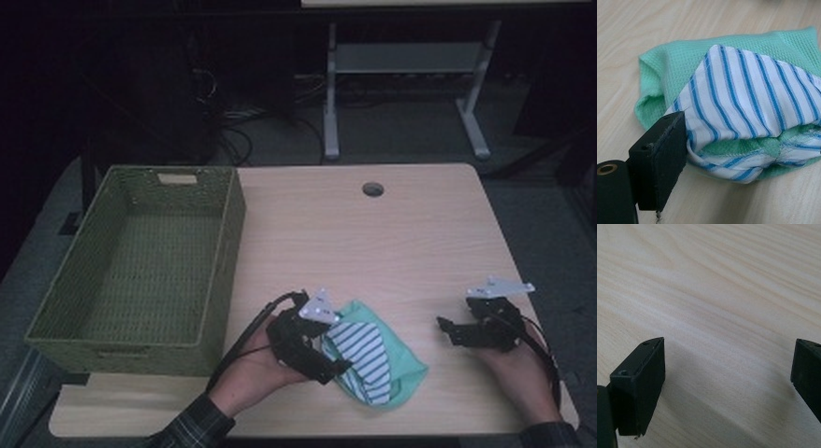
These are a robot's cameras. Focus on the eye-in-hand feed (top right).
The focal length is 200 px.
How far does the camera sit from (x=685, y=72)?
0.560ft

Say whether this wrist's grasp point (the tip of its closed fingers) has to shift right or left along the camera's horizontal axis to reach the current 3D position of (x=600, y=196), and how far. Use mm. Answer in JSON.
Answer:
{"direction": "left", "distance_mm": 54}

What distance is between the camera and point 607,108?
17.9cm

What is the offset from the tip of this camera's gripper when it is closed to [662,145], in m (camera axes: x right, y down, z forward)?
(-0.042, 0.004, -0.035)

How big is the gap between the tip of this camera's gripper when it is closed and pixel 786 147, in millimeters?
37

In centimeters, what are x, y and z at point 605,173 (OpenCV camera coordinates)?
(-3.2, 1.9, 6.8)

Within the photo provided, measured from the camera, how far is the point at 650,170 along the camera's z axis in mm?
70

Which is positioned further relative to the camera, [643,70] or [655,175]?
[643,70]

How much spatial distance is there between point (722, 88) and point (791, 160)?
0.067 m

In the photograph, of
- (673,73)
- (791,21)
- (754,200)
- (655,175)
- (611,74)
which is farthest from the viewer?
(791,21)

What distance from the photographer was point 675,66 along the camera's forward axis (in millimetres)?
173

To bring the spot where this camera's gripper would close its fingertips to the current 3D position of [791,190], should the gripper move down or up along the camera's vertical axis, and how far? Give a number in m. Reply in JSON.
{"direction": "down", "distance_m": 0.053}

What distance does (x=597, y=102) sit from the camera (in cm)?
18.2

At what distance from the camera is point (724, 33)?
0.209 m

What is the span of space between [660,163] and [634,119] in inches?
4.31

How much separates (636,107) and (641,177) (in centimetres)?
10.8

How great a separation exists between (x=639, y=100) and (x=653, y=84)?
0.019 metres

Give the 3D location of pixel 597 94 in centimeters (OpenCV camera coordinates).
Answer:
(-9.3, -1.5, 18.4)

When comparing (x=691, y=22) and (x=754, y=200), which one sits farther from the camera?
(x=691, y=22)

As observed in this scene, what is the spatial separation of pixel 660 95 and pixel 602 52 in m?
0.076

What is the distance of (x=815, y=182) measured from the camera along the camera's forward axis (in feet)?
0.488

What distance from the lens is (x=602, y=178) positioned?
0.215ft

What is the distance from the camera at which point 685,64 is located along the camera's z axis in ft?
0.568

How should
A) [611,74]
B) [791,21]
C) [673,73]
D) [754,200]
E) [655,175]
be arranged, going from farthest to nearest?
[791,21] > [611,74] > [673,73] > [754,200] > [655,175]

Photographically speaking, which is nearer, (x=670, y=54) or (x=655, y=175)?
(x=655, y=175)

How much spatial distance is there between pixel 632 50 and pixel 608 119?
0.070 meters

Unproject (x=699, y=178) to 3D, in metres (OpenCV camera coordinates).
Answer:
(-0.007, 0.050, 0.154)
